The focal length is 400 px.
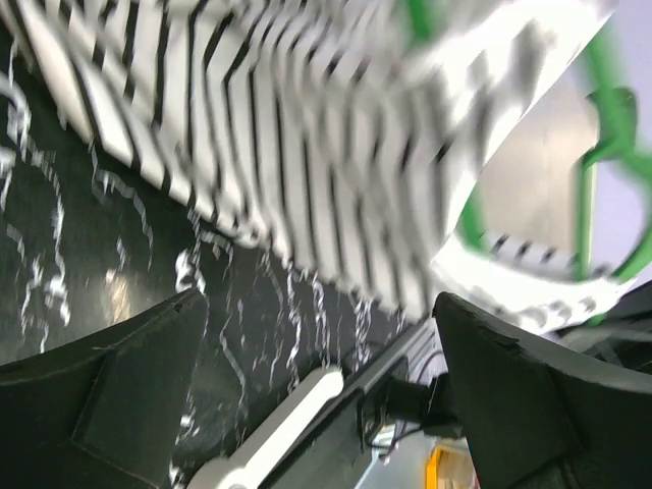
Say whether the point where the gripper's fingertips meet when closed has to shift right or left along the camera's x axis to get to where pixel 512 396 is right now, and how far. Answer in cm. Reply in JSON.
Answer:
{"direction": "right", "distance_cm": 4.5}

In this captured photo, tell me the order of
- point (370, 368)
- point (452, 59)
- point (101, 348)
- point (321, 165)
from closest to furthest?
point (101, 348) < point (452, 59) < point (321, 165) < point (370, 368)

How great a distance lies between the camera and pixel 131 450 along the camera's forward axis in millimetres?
91

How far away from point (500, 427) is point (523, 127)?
43.8cm

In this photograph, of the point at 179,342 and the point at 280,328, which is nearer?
the point at 179,342

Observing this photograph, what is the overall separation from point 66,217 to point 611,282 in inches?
13.64

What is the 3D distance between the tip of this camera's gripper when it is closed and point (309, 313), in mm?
300

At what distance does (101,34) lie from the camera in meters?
0.213

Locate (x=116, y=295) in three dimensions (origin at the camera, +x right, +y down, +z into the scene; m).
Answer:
(-0.133, 0.030, 0.248)

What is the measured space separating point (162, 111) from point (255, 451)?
277 millimetres

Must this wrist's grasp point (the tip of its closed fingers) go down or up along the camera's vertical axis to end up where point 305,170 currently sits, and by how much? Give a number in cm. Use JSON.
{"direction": "up", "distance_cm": 6.1}

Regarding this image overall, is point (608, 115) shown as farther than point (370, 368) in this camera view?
No

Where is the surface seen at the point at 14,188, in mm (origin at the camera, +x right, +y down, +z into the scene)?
(-160, -30, 200)

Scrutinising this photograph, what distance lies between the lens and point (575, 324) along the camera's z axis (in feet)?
1.004

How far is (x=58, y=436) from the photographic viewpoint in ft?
0.214

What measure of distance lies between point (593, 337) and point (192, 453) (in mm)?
322

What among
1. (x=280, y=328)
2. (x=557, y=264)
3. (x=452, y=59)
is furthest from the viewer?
(x=280, y=328)

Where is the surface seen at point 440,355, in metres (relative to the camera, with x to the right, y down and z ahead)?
(0.268, 0.253, 0.938)

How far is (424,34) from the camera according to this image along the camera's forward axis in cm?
14.1

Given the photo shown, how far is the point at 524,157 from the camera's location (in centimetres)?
46.5

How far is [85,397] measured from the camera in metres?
0.072

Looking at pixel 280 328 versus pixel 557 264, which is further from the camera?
pixel 280 328

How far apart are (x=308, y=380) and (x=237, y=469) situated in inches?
5.36

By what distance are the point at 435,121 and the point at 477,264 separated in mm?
101

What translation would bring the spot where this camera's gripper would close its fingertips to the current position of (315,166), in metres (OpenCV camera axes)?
(-0.005, -0.062, 0.060)

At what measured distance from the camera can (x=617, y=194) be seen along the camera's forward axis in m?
0.646

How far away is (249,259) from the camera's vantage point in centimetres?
35.6
